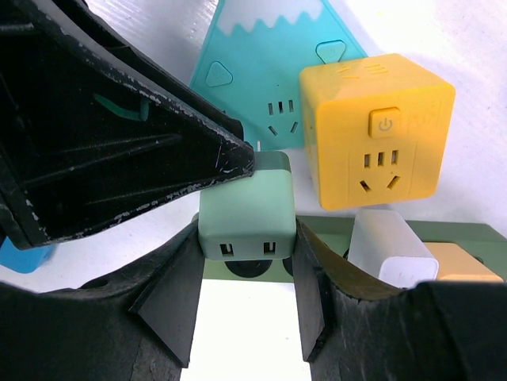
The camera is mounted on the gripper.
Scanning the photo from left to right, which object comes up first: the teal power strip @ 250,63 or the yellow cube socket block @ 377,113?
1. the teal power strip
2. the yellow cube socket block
1. the teal power strip
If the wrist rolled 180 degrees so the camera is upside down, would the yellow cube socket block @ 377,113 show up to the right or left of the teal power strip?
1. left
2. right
1. left
